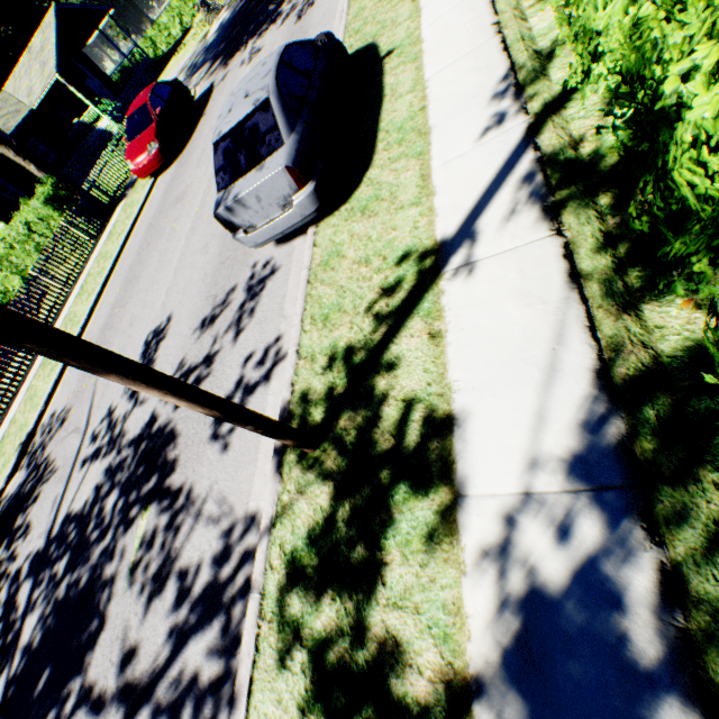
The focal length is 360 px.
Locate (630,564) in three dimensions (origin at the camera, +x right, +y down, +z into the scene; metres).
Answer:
(1.58, 1.20, 2.10)

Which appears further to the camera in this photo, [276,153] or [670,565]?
[276,153]

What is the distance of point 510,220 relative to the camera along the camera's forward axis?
11.9 feet

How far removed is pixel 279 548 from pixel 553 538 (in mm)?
2424

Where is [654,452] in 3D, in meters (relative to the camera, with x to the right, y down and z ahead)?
(1.84, 0.58, 2.25)

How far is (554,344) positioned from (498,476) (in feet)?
3.75

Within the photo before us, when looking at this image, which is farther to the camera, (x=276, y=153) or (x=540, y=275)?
(x=276, y=153)

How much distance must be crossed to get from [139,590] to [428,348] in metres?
4.63

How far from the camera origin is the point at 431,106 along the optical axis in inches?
209

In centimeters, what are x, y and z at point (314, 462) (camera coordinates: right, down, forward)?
(-47, 105, 369)

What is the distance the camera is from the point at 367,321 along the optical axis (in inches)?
162

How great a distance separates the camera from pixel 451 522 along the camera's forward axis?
8.94ft

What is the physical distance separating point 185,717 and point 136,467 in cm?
345

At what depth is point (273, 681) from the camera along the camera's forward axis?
296 cm

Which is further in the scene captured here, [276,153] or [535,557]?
[276,153]

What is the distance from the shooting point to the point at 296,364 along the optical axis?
4.50 metres

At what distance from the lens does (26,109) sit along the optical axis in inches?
1087

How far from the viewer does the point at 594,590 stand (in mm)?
2135

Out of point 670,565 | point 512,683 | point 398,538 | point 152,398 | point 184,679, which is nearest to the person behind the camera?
point 670,565

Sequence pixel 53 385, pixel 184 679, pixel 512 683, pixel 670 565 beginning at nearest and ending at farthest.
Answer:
1. pixel 670 565
2. pixel 512 683
3. pixel 184 679
4. pixel 53 385

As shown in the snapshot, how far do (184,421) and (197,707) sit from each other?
337 cm

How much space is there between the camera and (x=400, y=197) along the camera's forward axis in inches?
188

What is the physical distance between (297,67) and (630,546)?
7111 millimetres
